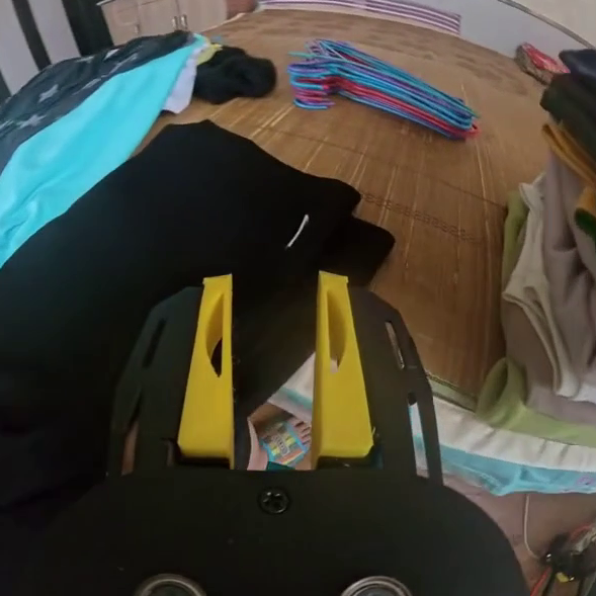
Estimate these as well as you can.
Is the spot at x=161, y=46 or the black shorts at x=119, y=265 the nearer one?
The black shorts at x=119, y=265
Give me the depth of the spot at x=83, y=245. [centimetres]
27.5 cm
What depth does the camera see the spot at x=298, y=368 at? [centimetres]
22.6 cm
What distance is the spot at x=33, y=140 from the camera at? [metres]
0.307 m
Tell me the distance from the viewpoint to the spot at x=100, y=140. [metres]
0.368 m
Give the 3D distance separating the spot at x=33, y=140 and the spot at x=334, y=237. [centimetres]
53.2 cm
